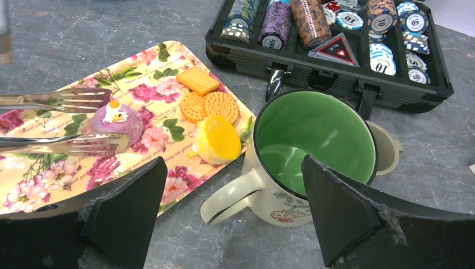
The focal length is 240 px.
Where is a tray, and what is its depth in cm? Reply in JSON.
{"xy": [58, 176], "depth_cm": 26.5}
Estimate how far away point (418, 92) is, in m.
0.308
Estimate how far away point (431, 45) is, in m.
0.354
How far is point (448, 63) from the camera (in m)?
0.415
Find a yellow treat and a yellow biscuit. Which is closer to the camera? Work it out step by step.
Yellow treat: at (218, 142), depth ≈ 25.8 cm
Yellow biscuit: at (220, 105), depth ≈ 30.3 cm
Comparison: 25.8 < 30.3
Closer: yellow treat
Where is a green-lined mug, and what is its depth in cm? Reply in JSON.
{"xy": [307, 123], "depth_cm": 24.9}
